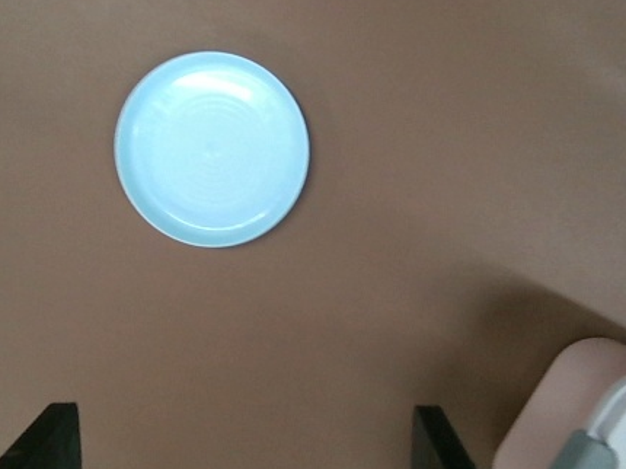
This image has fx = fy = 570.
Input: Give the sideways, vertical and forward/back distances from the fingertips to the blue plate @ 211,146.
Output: left 5.8 centimeters, up 10.3 centimeters, forward 39.7 centimeters
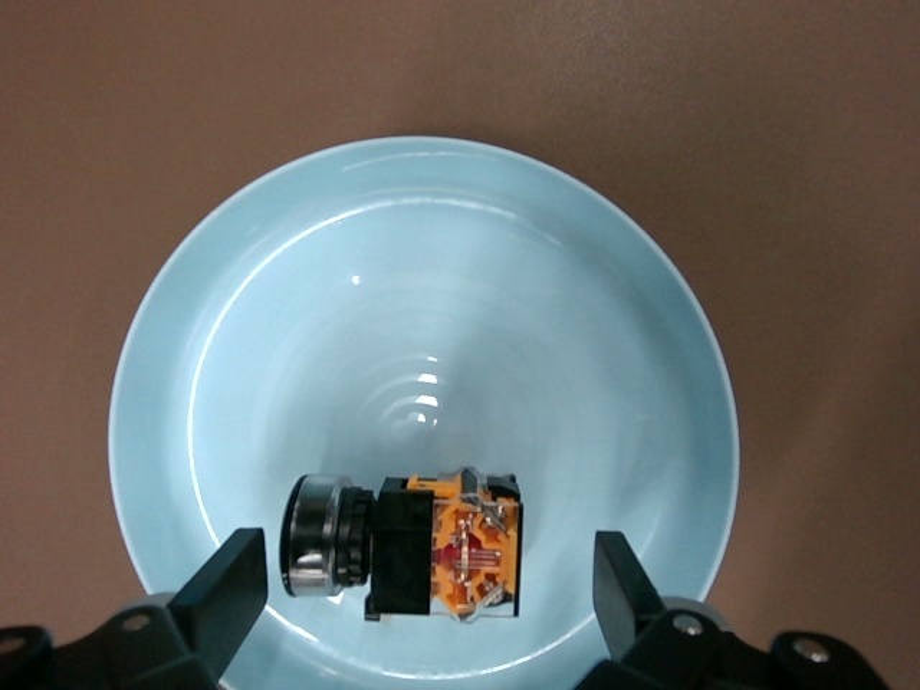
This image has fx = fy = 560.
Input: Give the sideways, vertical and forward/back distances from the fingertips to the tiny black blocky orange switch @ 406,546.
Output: left 0.6 centimeters, up 1.0 centimeters, back 1.3 centimeters
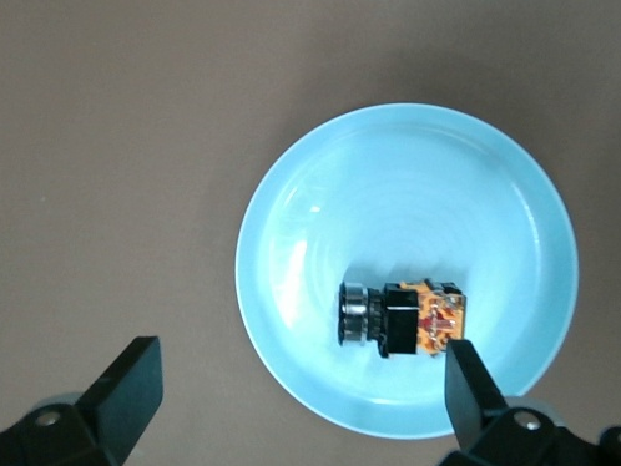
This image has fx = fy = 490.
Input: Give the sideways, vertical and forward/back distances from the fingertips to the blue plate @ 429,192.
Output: right 6.5 centimeters, up 4.7 centimeters, forward 11.4 centimeters
